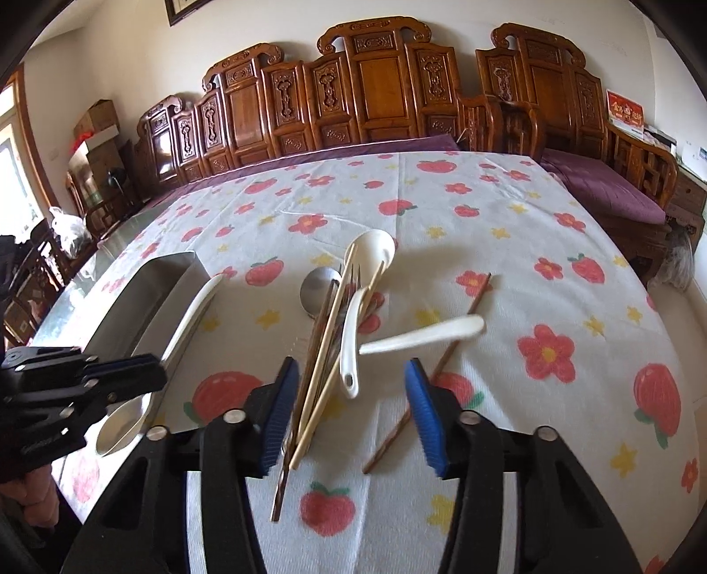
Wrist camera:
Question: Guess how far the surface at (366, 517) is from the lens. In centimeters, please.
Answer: approximately 12.3 centimeters

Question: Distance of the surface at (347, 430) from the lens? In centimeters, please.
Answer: approximately 16.7 centimeters

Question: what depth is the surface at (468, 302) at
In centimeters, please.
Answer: approximately 22.5 centimeters

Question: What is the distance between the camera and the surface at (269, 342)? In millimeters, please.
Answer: approximately 233 millimeters

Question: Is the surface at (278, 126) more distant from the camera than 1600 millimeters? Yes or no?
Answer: no

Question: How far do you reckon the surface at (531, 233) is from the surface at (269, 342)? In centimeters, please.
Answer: approximately 32.4 centimeters

